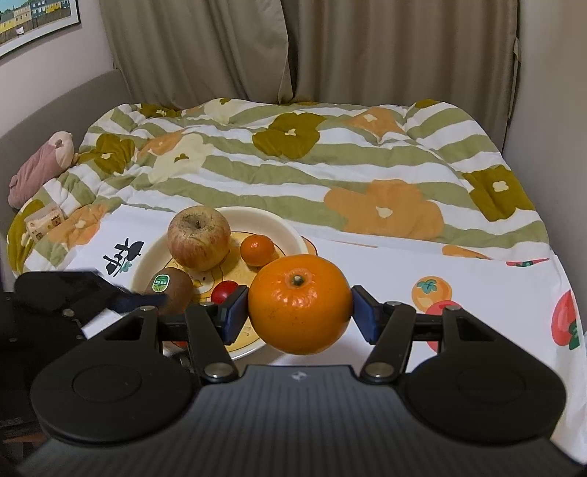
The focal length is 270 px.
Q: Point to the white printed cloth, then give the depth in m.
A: <477, 264>, 0.27m
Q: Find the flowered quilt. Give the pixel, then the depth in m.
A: <293, 164>, 0.80m
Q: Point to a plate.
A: <276, 227>
